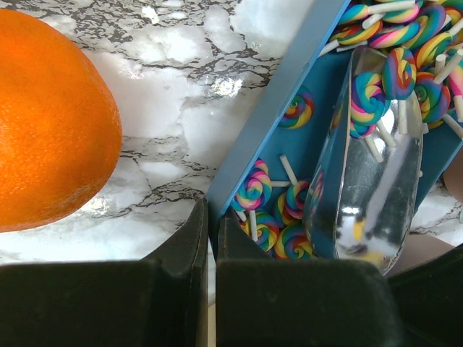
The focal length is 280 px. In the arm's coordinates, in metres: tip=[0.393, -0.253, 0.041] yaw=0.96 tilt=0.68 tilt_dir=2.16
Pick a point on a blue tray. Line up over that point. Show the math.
Blue tray: pixel (261, 139)
Going straight down, the gripper lands at: (212, 199)
Gap right in the image ≈ 0.012 m
Gap up in the image ≈ 0.040 m
Image right, in the arm's axes = (cos(yaw), sin(yaw)) = (cos(0.96), sin(0.96)) = (0.574, 0.819)
Image up, in the arm's axes = (-sin(yaw), cos(yaw)) = (-0.819, 0.574)
Move = gap right * image right + gap up * image up = 0.012 * (0.574, 0.819) + 0.040 * (-0.819, 0.574) = (-0.026, 0.033) m
New position = tip + move = (0.393, -0.253) + (-0.026, 0.033) = (0.367, -0.220) m
Distance to move = sqrt((-0.026)^2 + 0.033^2) = 0.042 m
Lined up to begin with (within 0.02 m)? 0.042 >= 0.02, so no
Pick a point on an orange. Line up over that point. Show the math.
Orange: pixel (61, 133)
Going straight down, the gripper lands at: (212, 199)
Gap right in the image ≈ -0.058 m
Gap up in the image ≈ 0.047 m
Image right, in the arm's axes = (cos(yaw), sin(yaw)) = (cos(0.96), sin(0.96)) = (0.574, 0.819)
Image up, in the arm's axes = (-sin(yaw), cos(yaw)) = (-0.819, 0.574)
Move = gap right * image right + gap up * image up = -0.058 * (0.574, 0.819) + 0.047 * (-0.819, 0.574) = (-0.072, -0.021) m
New position = tip + move = (0.393, -0.253) + (-0.072, -0.021) = (0.321, -0.274) m
Distance to move = sqrt((-0.072)^2 + (-0.021)^2) = 0.075 m
Lined up to begin with (within 0.02 m)? 0.075 >= 0.02, so no
